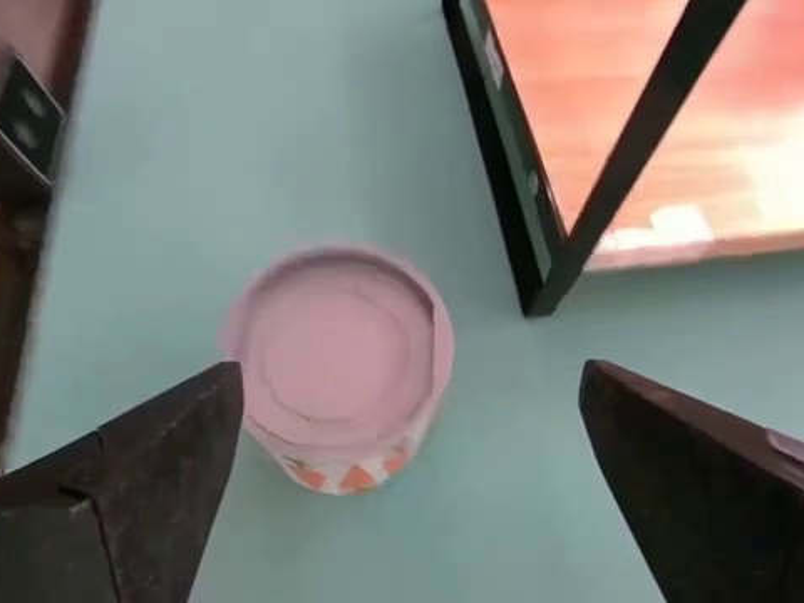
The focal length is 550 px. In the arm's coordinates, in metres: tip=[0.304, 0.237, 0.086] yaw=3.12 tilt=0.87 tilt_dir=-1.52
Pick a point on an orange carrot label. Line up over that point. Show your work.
Orange carrot label: pixel (355, 478)
Going straight down, the gripper lands at: (425, 460)
Gap right in the picture ~ -0.019 m
Gap up in the picture ~ -0.005 m
Picture right, in the arm's axes = (cos(yaw), sin(yaw)) = (cos(3.12), sin(3.12)) = (-1.000, 0.022)
Picture up, in the arm's axes = (-sin(yaw), cos(yaw)) = (-0.022, -1.000)
Move = gap right * picture right + gap up * picture up = -0.019 * (-1.000, 0.022) + (-0.005) * (-0.022, -1.000) = (0.019, 0.005) m
New position = tip + move = (0.304, 0.237) + (0.019, 0.005) = (0.323, 0.242) m
Length of the move = sqrt(0.019**2 + 0.005**2) = 0.01965 m
Lined up already (within 0.02 m)? 0.01965 < 0.02, so yes
